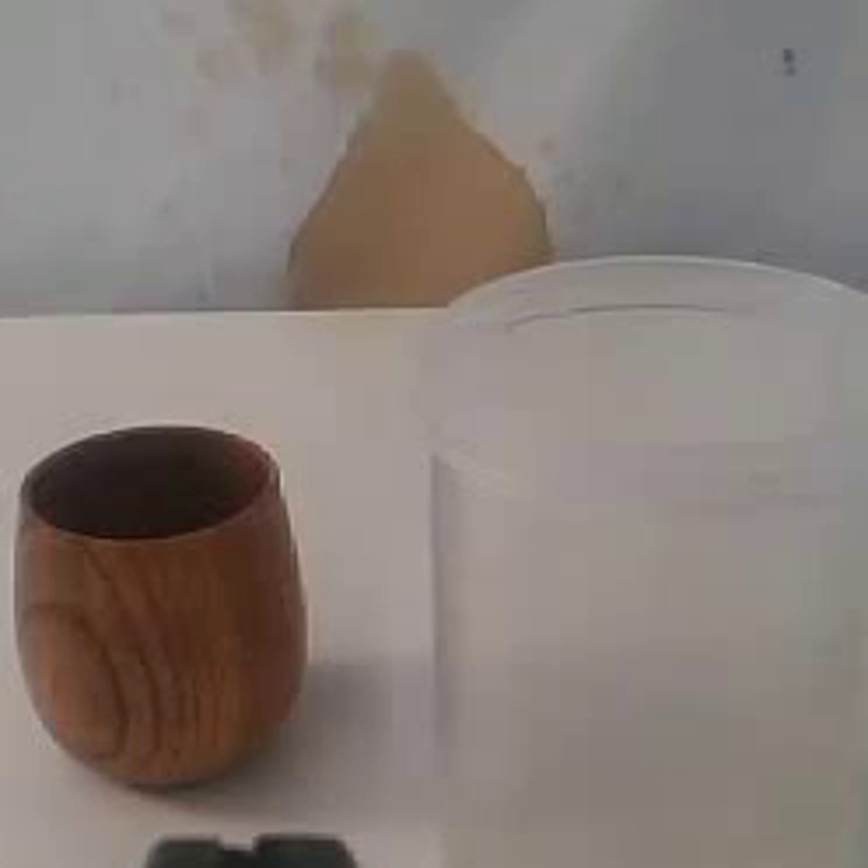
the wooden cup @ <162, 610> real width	72 mm.
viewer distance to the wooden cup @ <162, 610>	404 mm.
